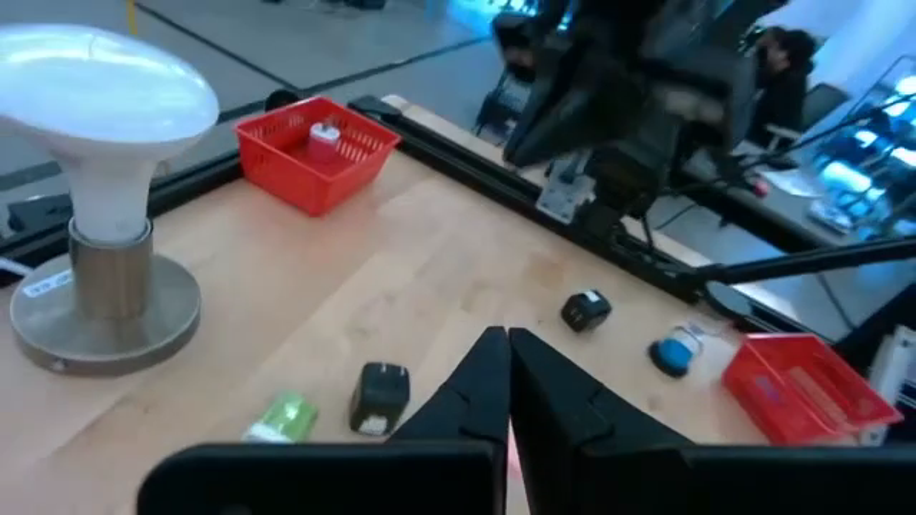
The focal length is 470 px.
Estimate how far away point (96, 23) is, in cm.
238.5
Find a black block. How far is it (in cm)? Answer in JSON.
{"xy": [379, 399], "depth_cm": 29.3}
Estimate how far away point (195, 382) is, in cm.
29.1
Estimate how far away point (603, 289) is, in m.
0.560
